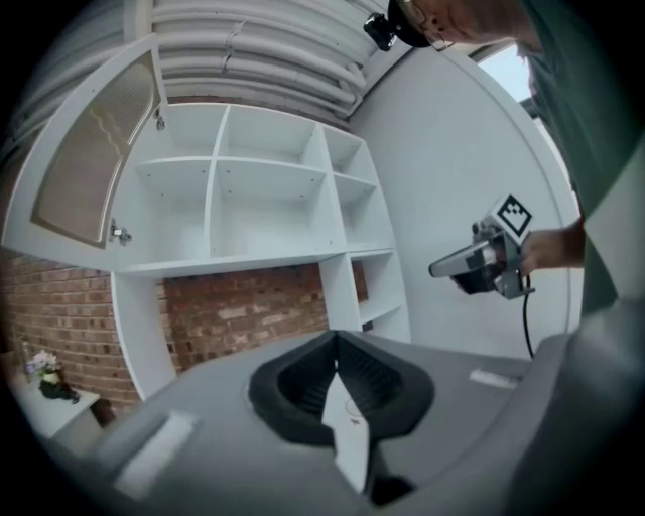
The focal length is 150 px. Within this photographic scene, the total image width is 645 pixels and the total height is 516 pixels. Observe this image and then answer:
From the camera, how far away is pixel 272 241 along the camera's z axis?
0.650 metres

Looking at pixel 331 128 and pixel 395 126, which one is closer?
pixel 331 128

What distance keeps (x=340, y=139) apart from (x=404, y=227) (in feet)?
2.182

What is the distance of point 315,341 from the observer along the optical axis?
9.1 cm

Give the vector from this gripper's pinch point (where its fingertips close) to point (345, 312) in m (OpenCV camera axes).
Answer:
(0.054, 0.169, 0.451)

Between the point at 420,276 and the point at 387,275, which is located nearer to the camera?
the point at 387,275

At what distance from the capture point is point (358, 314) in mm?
506

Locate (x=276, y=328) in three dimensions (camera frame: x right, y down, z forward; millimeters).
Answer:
(-246, 344, 656)

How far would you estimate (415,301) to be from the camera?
892 millimetres

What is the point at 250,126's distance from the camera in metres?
0.532

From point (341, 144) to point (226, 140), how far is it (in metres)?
0.593

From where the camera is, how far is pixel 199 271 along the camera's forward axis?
0.404 m

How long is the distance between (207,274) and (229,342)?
310 mm

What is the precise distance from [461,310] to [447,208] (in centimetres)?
57.1

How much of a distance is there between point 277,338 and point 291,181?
703 millimetres

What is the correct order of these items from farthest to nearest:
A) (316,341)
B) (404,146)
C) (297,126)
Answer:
1. (404,146)
2. (297,126)
3. (316,341)

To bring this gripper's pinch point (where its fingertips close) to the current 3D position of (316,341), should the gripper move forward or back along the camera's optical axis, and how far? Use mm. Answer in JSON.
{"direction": "back", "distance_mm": 19}

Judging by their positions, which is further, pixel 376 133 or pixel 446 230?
pixel 376 133

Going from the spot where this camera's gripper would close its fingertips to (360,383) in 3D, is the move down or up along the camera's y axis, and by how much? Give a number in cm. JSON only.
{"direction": "down", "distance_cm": 2.7}

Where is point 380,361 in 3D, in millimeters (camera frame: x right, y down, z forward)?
(25, 52, 64)

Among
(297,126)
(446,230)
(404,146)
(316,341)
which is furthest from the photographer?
(404,146)

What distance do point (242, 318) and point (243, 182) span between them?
570mm

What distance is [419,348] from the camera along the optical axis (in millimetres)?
67

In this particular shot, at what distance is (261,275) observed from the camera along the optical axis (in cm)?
66.9

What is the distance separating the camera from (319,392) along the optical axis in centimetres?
8.2

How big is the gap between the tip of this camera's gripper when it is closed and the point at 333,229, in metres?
0.471

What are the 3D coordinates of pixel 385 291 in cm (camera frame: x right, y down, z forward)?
(28.2, 18.3, 72.4)
